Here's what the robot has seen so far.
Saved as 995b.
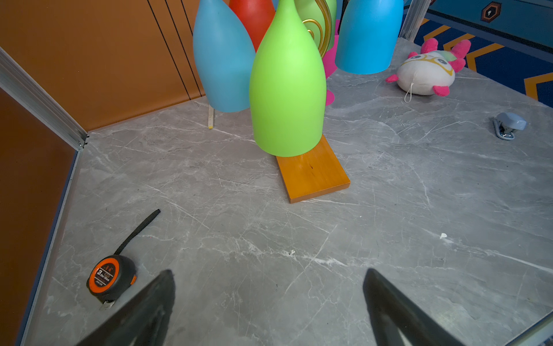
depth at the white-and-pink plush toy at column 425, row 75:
473 mm
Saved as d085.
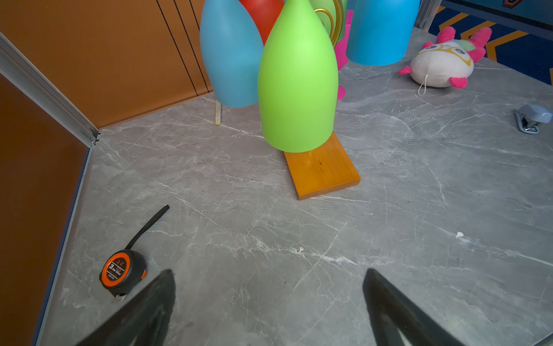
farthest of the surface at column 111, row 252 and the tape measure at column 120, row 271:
The surface at column 111, row 252
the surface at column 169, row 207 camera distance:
394 mm
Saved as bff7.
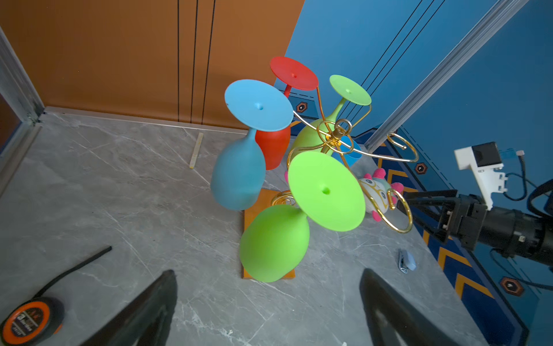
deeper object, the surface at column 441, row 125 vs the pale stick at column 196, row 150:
The surface at column 441, row 125
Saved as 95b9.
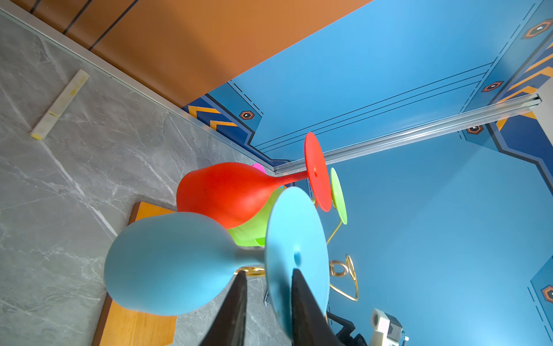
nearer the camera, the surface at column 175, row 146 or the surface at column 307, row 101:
The surface at column 175, row 146
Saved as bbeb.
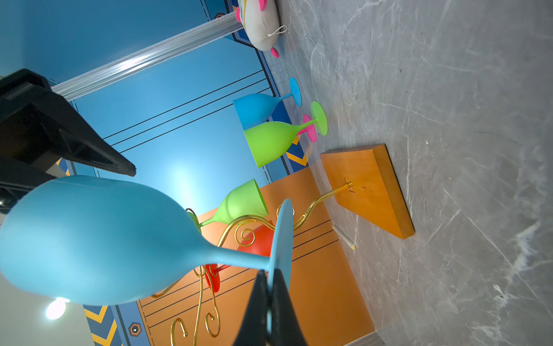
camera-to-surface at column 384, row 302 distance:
474 mm
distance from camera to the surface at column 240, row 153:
745 mm
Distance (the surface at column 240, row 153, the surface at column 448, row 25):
654 mm
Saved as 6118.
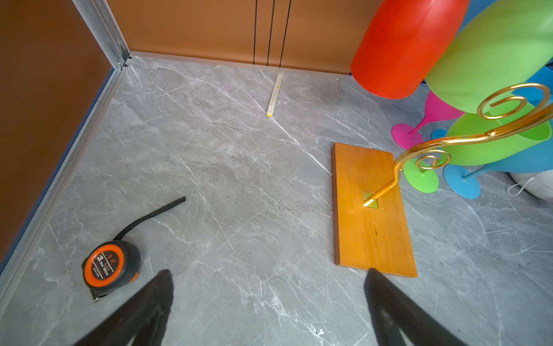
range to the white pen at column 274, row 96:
448 mm
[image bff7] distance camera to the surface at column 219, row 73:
550 mm
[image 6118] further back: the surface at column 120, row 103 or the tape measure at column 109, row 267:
The surface at column 120, row 103
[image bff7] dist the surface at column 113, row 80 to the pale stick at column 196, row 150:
260 mm
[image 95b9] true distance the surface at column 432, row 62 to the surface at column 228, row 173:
581 mm
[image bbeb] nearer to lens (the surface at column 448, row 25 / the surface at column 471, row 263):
The surface at column 448, row 25
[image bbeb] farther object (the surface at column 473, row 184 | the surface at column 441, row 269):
The surface at column 441, row 269
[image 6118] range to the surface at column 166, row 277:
89 mm
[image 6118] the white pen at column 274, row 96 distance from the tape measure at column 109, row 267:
401 mm
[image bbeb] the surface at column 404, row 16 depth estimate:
165 mm
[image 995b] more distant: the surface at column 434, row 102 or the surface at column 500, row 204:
The surface at column 434, row 102
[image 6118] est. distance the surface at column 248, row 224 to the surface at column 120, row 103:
352 mm
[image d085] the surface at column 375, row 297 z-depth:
85 mm
